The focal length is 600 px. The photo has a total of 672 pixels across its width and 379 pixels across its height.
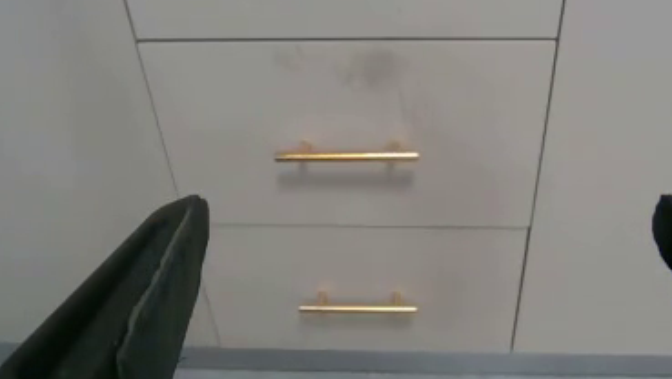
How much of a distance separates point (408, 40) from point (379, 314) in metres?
0.398

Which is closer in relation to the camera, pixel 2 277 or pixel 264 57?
pixel 264 57

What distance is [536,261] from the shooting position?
29.21 inches

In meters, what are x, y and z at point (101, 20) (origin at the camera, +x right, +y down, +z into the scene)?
(-0.222, -0.160, 0.597)

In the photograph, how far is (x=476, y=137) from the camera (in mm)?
641

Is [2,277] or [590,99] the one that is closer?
[590,99]

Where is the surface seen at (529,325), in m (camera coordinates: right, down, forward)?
(0.276, 0.194, 0.818)

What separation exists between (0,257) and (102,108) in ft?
1.021

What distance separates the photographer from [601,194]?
2.207 ft

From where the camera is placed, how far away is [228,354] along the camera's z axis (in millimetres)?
926

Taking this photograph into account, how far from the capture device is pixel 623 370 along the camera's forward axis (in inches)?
34.31

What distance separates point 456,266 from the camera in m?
0.756

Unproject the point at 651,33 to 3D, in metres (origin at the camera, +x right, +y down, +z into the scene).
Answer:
(0.307, -0.152, 0.560)

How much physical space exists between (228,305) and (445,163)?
0.370 metres

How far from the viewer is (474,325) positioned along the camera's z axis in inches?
32.45

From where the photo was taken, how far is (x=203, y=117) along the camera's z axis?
65.1cm

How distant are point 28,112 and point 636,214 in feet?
2.294

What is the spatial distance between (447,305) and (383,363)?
0.555 ft

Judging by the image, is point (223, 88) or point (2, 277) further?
point (2, 277)

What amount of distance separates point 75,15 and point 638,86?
0.560 metres

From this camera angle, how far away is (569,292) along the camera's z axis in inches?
30.43
